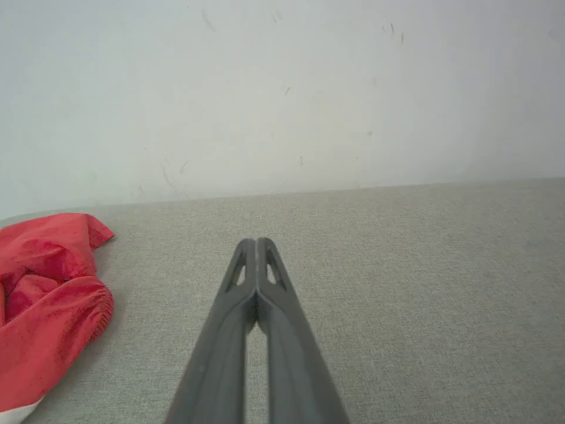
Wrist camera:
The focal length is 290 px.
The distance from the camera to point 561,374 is 8.1 inches.
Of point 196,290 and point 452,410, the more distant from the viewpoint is point 196,290.
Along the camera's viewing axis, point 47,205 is 22.8 inches out.
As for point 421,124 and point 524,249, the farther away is point 421,124.
